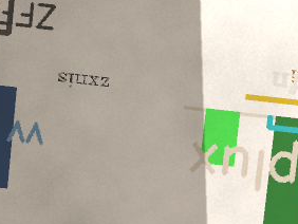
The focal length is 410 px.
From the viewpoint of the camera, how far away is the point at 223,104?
0.167m

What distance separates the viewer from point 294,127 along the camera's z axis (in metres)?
0.164

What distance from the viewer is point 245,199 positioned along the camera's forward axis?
0.164 meters

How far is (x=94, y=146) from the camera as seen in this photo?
0.172 meters

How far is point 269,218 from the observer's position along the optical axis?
6.41 inches
